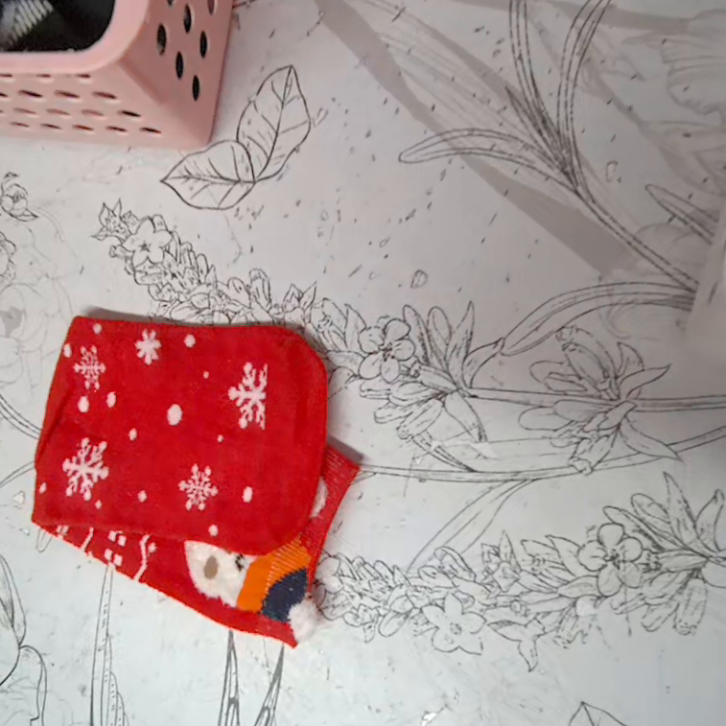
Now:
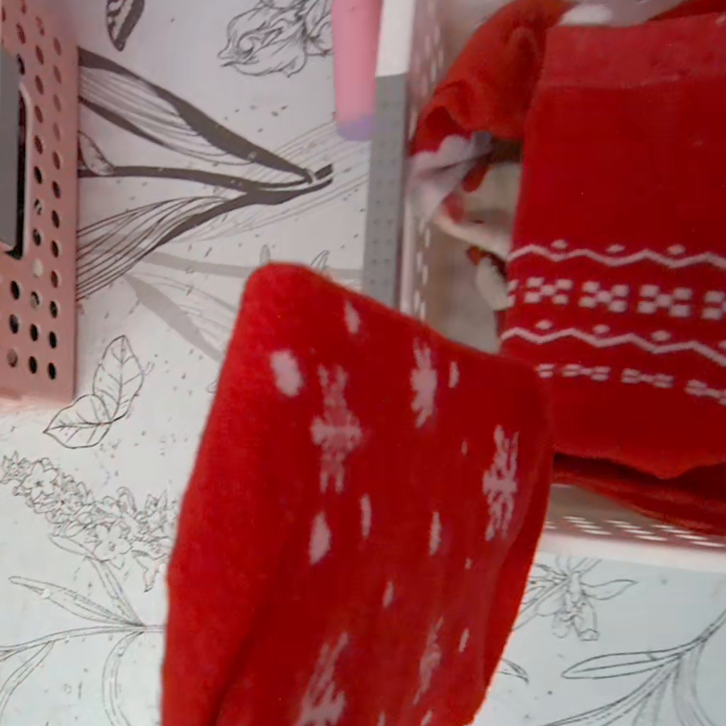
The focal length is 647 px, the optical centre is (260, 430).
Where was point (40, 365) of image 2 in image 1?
[186, 72]
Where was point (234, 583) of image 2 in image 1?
moved
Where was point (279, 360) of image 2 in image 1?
moved
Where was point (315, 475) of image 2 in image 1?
moved
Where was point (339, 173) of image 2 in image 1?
out of view
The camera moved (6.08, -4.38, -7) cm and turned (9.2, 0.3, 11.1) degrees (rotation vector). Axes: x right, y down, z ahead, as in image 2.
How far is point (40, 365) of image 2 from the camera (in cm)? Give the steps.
Same point in image 1: (186, 72)
Lens distortion: small, but non-square pixels can throw off triangulation
Depth by eye ≈ 31.3 cm
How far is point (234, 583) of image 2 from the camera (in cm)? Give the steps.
Same point in image 1: it moved, so can't triangulate
Depth by eye ≈ 7.6 cm
